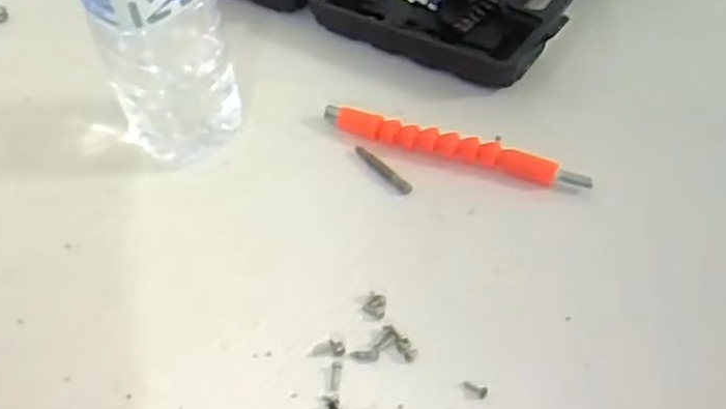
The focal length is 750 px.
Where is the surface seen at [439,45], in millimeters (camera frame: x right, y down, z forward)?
(51, -105, 498)

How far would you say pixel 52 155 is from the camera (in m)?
0.477

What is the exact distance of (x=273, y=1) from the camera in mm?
553

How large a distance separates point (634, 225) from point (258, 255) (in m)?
0.210

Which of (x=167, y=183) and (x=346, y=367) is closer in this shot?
(x=346, y=367)

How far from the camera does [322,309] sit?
1.290 ft

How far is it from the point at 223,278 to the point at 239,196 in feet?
0.198

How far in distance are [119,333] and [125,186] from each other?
0.104m

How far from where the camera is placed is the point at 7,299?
1.336ft

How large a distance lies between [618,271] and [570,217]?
44 millimetres

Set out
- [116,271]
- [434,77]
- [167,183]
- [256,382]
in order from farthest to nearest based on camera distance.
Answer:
[434,77], [167,183], [116,271], [256,382]

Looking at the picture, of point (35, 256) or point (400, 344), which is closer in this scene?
point (400, 344)

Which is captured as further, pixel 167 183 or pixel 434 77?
pixel 434 77

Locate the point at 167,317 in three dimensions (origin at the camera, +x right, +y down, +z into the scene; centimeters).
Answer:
(-10.2, 5.9, 39.4)

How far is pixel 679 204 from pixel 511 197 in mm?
93

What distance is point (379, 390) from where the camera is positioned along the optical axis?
0.360m

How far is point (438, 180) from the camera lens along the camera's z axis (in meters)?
0.444

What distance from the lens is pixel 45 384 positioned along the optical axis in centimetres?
37.3

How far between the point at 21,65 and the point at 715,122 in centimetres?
46.3

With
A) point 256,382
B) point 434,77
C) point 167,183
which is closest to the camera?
point 256,382

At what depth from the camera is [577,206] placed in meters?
0.428

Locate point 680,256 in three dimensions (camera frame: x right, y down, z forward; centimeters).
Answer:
(16.9, 2.8, 39.7)

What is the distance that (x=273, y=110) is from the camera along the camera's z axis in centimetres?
49.2
